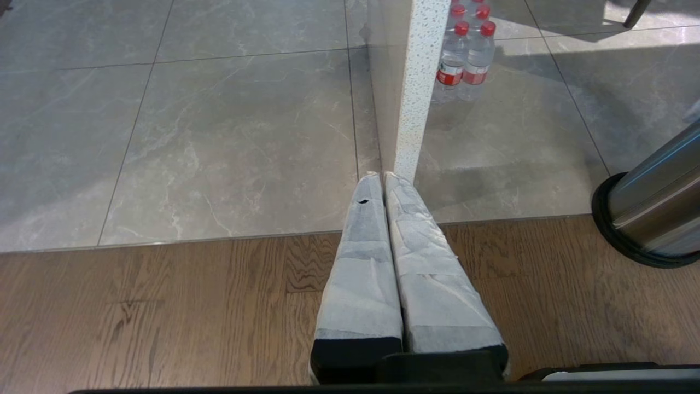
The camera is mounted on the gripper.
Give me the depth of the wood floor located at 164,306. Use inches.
The wood floor located at 164,306 sits about 28.9 in away.

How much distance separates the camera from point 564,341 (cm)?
That's 68.7 cm.

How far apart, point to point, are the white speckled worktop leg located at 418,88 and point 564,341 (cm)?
roughly 57.7 cm

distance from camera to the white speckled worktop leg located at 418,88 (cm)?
Approximately 46.5 cm.

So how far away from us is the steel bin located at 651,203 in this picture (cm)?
66.4 cm.

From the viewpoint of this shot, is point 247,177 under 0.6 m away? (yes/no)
no

